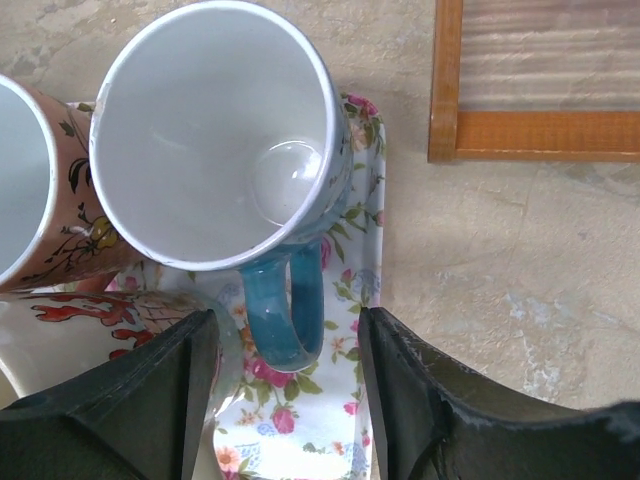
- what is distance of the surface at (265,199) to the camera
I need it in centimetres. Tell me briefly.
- 23.0 centimeters or so.
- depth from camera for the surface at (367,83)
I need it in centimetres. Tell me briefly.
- I'd estimate 22.5 centimeters.
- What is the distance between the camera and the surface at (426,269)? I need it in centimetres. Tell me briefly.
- Close to 21.6 centimeters.
